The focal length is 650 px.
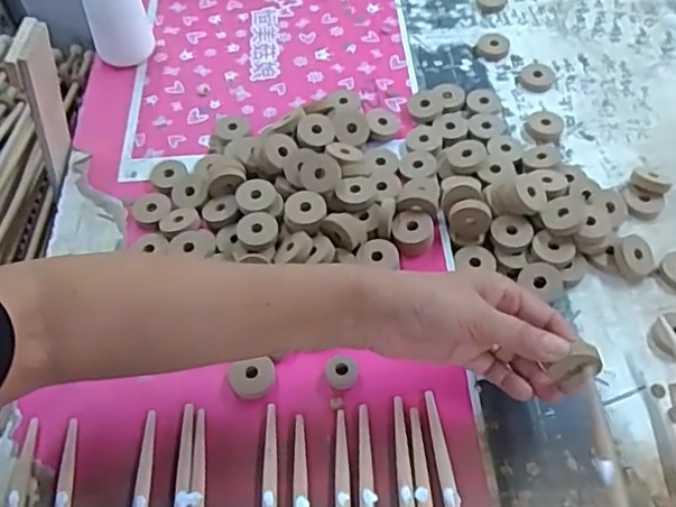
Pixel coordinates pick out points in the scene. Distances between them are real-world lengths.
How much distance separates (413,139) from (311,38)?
20.0 cm

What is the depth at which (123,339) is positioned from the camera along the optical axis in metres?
0.399

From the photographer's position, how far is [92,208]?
0.599 m

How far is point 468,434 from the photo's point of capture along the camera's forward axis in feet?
1.527

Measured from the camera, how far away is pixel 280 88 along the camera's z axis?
2.239 feet

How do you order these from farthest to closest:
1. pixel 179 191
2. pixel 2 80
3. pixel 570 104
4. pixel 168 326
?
1. pixel 2 80
2. pixel 570 104
3. pixel 179 191
4. pixel 168 326

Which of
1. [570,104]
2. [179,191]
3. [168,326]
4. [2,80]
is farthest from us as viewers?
[2,80]

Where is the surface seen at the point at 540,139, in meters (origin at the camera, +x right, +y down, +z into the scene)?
(0.194, -0.109, 0.619)

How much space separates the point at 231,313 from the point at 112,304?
0.235 ft

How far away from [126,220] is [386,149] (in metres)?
0.251

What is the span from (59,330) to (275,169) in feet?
0.854

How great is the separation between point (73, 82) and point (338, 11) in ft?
1.401

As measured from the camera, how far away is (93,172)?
0.616 metres

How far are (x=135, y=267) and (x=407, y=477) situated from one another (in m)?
0.229

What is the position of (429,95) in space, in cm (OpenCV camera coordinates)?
(9.1, -15.7, 64.3)

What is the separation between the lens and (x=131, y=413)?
0.480 meters

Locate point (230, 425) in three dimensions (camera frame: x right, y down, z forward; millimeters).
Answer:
(-79, 126, 472)

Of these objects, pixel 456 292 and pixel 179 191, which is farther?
pixel 179 191

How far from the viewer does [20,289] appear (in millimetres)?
371

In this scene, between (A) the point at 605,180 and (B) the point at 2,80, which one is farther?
(B) the point at 2,80

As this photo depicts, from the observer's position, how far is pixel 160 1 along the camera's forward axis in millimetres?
774

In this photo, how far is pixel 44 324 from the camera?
377 mm
